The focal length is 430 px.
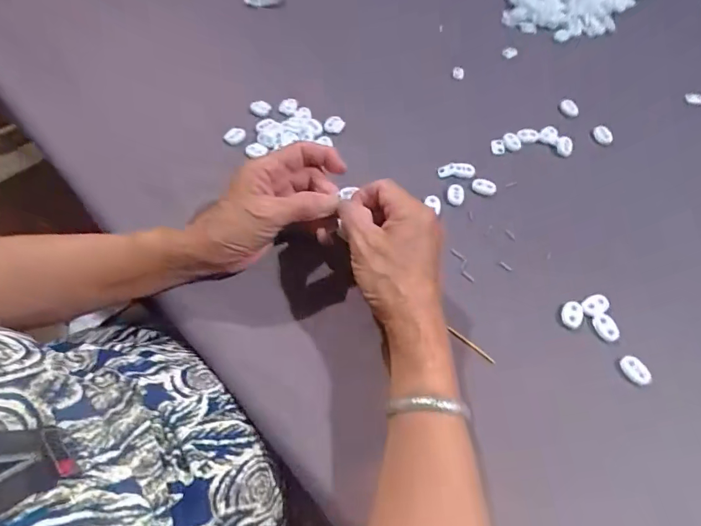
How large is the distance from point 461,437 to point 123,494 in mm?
187

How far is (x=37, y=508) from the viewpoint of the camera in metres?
0.185

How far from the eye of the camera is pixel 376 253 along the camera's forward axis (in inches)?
11.54

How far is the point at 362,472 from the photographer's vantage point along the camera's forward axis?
313 millimetres

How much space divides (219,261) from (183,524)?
17.4 centimetres

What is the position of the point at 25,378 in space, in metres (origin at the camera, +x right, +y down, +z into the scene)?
(-0.168, 0.060, 0.222)

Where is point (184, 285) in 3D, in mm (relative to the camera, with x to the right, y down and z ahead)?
(-141, 19, 365)

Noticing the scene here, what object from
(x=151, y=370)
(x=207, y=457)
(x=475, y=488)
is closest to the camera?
(x=475, y=488)

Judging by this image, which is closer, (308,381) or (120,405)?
(120,405)

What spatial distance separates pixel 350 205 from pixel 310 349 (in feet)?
0.375

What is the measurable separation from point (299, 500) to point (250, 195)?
25.5cm

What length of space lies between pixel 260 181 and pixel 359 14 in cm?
13.6

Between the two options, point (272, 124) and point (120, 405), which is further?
point (272, 124)

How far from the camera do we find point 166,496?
0.245 meters

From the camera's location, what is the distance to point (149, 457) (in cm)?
25.2

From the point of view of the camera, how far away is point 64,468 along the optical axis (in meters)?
0.207

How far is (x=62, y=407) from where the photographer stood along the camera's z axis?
231 millimetres

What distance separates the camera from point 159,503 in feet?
0.783

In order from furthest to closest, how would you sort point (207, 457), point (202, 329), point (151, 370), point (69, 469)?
point (202, 329) > point (151, 370) > point (207, 457) > point (69, 469)

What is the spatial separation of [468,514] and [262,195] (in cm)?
25.6

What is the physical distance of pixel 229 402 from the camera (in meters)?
0.333

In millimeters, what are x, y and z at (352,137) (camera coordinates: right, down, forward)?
(4, -186, 640)
